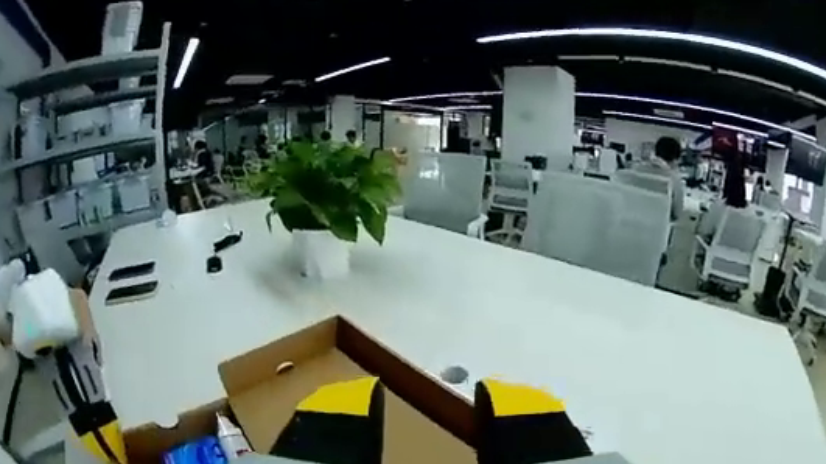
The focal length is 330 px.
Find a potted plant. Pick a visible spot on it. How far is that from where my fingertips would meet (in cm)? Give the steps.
Where the fingertips would meet: pixel (446, 366), depth ≈ 12.8 cm
Potted plant: pixel (327, 189), depth ≈ 69.7 cm
Forward = object depth - fingertip depth = 69.7 - 12.8 = 56.9 cm
Right of the fingertips ≈ -21.3 cm
Down from the fingertips ≈ -15.1 cm
Total distance = √(forward² + right² + down²) = √(56.9² + (-21.3)² + (-15.1)²) = 62.6 cm
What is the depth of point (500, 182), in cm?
327.6
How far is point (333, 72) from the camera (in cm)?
473.2
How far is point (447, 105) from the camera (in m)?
4.97
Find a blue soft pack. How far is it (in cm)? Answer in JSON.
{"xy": [193, 461], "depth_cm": 19.9}
